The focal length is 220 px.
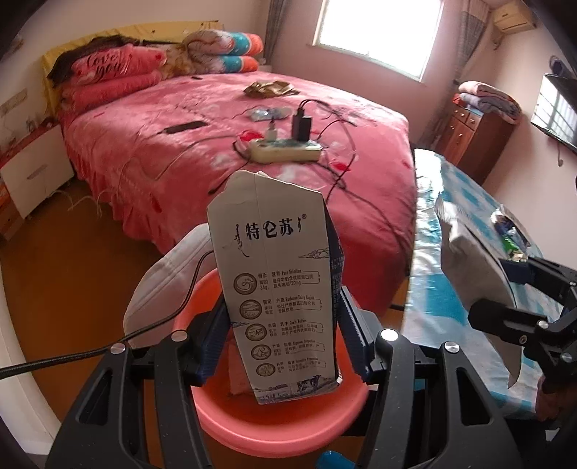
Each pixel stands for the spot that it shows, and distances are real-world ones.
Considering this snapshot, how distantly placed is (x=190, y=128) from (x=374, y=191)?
0.541 m

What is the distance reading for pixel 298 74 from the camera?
2.365 meters

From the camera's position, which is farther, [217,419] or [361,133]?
[361,133]

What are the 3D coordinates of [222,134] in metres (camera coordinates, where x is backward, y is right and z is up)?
(-0.556, -0.182, 0.278)

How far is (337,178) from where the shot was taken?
472mm

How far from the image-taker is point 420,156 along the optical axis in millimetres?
480

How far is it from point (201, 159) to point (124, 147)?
0.324m

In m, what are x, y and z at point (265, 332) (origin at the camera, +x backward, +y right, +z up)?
(-0.102, -0.011, -0.048)

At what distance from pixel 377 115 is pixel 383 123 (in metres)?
0.235

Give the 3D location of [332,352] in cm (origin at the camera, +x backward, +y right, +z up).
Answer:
(-11.1, 2.5, -6.6)

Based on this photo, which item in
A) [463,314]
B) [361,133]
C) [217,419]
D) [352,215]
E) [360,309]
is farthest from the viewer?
[361,133]

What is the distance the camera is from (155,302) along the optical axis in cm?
24.0

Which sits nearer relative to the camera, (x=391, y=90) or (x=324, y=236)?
(x=324, y=236)

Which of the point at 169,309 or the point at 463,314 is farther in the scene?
the point at 169,309

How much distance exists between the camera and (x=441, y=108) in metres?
1.807

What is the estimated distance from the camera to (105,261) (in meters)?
0.664

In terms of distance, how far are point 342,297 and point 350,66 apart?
9.657 feet

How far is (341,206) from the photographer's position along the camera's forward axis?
394 mm

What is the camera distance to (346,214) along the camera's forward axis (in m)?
0.379

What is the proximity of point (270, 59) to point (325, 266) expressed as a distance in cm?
320.5

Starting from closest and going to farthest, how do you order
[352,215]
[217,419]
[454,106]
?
1. [217,419]
2. [352,215]
3. [454,106]

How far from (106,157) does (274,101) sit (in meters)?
0.715

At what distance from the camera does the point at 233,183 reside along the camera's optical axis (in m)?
0.095
